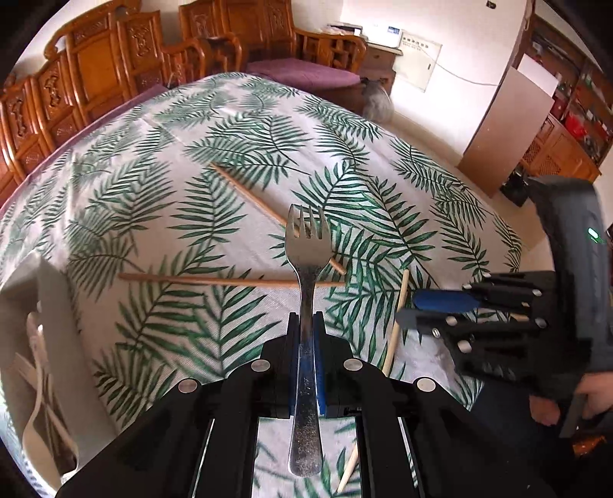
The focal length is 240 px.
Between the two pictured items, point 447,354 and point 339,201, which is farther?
point 339,201

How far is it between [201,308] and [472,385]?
24.3 cm

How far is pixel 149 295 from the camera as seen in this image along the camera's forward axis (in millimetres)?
167

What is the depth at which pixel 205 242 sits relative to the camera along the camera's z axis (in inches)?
7.87

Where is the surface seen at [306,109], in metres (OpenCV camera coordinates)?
(0.001, -0.274, 0.365)

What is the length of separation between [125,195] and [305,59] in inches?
55.73

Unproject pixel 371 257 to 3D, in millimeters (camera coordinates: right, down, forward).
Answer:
(60, -3, 210)

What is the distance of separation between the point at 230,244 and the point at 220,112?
30.0cm

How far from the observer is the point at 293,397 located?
7.2cm

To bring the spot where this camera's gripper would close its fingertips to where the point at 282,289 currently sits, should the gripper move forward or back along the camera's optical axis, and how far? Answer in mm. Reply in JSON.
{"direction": "forward", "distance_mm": 55}

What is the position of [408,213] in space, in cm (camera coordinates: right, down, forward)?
(11.7, -5.5, 24.8)

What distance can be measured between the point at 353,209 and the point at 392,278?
85 millimetres

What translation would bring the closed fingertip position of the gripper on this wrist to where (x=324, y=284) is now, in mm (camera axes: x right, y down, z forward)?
(15, -15, 61)

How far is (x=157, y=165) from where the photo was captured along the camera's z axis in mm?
253

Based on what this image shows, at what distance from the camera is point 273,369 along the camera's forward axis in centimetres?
8.1

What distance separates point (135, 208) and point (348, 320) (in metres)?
0.253

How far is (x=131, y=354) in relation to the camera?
13.9 cm

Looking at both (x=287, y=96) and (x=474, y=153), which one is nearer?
(x=287, y=96)

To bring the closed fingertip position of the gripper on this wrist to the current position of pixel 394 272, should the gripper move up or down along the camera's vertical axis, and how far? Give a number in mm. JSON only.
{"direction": "up", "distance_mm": 24}

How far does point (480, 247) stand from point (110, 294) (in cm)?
41.0

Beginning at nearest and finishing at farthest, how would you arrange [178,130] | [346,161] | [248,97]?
[346,161], [178,130], [248,97]

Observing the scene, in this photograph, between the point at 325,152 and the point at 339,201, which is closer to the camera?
the point at 339,201

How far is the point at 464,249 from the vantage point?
232 mm

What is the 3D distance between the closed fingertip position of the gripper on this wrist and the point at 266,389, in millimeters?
60

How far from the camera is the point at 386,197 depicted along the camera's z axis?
0.847ft

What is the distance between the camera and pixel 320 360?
3.40 inches

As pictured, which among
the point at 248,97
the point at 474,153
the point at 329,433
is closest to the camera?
the point at 329,433
